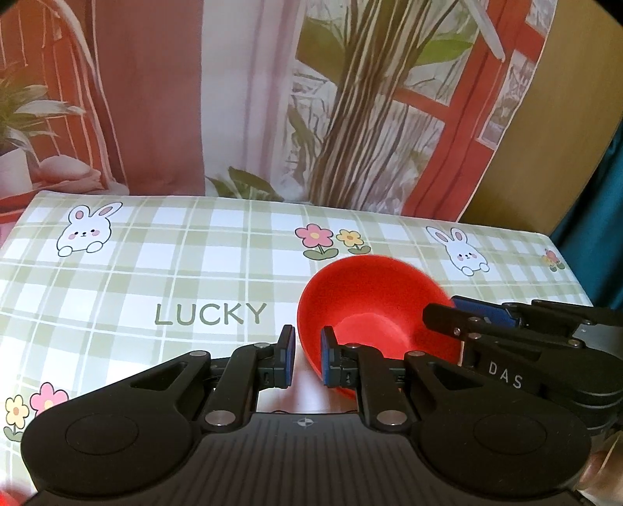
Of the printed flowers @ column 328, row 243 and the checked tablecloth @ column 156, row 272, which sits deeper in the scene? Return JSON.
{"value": "printed flowers"}
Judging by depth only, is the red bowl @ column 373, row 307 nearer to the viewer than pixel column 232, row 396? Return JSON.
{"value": false}
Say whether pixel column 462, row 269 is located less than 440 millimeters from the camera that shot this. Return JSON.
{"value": true}
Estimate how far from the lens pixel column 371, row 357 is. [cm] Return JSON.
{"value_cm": 9.5}
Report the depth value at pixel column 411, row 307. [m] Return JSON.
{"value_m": 0.213}
